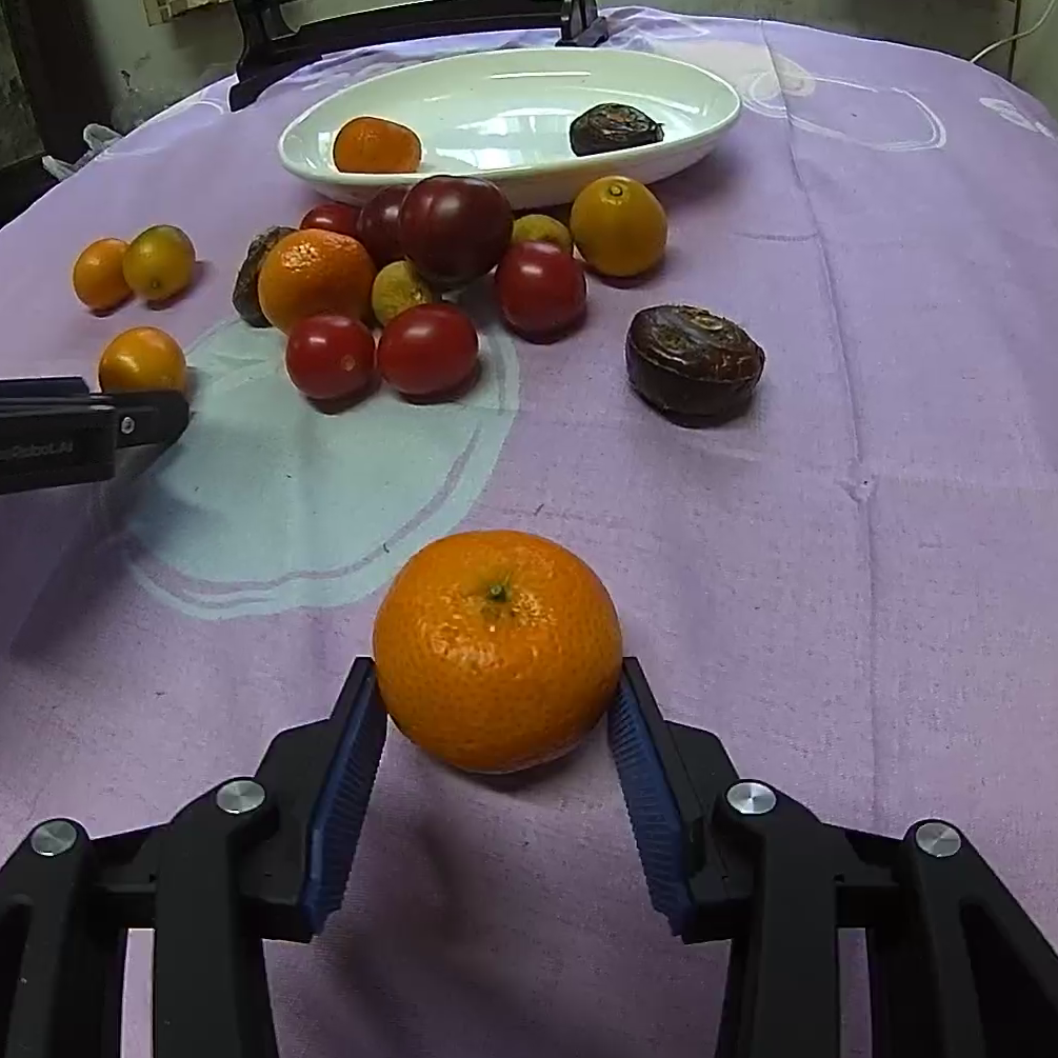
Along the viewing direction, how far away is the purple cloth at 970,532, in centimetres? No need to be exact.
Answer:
The distance between the lens and the purple cloth at 970,532 is 14 cm.
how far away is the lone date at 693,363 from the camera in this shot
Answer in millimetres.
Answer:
The distance between the lens and the lone date at 693,363 is 172 mm.
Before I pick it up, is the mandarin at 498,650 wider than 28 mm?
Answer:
Yes
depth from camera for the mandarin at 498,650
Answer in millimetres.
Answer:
The camera sees the mandarin at 498,650 at a depth of 96 mm.
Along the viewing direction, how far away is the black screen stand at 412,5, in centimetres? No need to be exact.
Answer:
From where the picture was taken, the black screen stand at 412,5 is about 48 cm away.
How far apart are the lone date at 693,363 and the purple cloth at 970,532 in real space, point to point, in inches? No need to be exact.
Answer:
The straight-line distance between the lone date at 693,363 and the purple cloth at 970,532 is 4 in.
